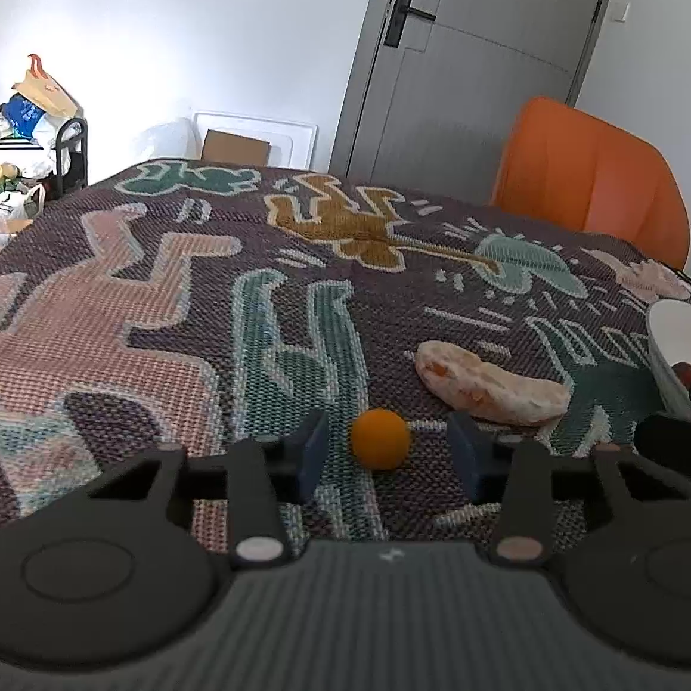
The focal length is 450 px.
### Imagine a barrier running down the right edge of the frame. Which would be nearer to it sideways, the small round orange fruit near (380, 439) or the peeled pomelo segment near (489, 384)? Answer in JSON.
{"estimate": "the peeled pomelo segment"}

### Dragging a cursor across the photo from the right edge to the left edge, which would it pass first, the small round orange fruit near (380, 439) or the peeled pomelo segment near (489, 384)? Answer in JSON.
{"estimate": "the peeled pomelo segment"}

